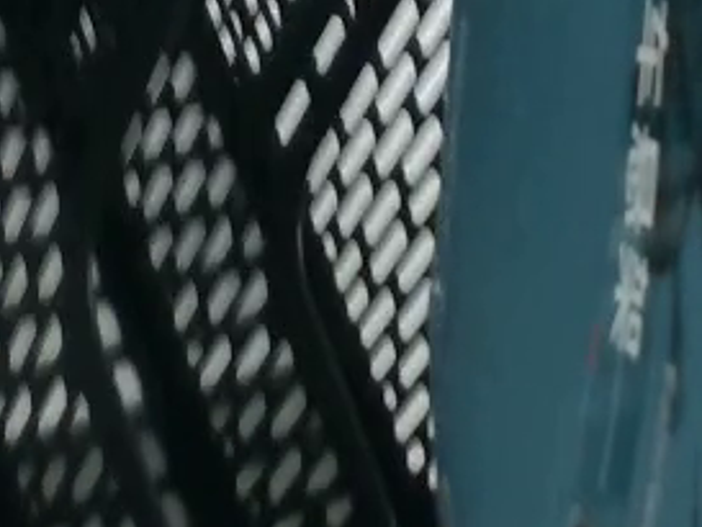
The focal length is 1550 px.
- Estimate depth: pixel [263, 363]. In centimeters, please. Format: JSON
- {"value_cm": 56.2}
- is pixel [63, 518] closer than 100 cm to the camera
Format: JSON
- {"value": true}
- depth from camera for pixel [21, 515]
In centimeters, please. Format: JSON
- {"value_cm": 52.1}
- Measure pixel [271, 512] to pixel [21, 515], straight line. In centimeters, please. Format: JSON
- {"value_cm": 8.8}
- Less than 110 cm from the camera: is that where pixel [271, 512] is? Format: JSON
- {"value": true}
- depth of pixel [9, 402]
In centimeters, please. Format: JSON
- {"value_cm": 52.8}
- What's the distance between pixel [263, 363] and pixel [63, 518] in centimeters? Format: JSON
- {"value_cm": 9.2}
